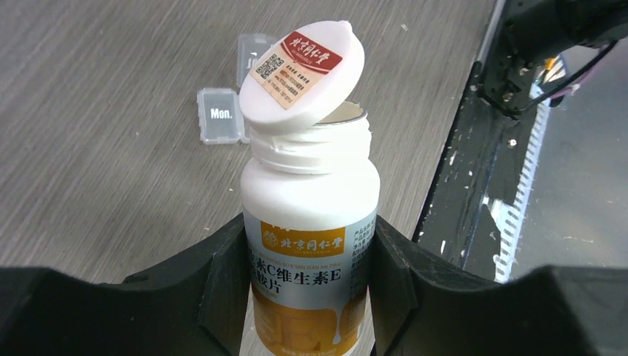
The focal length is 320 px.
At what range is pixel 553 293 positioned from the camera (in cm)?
3.6

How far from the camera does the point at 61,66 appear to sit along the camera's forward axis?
0.220 metres

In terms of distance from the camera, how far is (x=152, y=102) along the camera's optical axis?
239 millimetres

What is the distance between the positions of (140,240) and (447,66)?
34.9cm

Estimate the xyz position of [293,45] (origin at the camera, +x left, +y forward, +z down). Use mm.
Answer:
(6, 98, -41)

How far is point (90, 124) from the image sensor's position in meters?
0.222

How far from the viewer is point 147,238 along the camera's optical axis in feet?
0.740

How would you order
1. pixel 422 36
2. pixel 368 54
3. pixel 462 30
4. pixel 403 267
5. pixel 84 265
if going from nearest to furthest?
pixel 403 267
pixel 84 265
pixel 368 54
pixel 422 36
pixel 462 30

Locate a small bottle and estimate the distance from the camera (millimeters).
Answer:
[310, 215], 94 millimeters

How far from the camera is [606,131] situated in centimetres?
46.0

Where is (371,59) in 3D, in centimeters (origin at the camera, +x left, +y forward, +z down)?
(-5.8, 32.0, -11.9)

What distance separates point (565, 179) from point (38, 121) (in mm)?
547

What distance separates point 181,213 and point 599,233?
1.690 ft

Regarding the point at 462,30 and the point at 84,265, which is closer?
the point at 84,265

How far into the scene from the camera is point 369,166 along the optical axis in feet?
0.349

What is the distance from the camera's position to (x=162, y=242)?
22.9 centimetres

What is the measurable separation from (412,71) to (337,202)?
0.289 m

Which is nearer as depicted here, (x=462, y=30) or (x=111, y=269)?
(x=111, y=269)

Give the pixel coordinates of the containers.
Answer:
[220, 114]
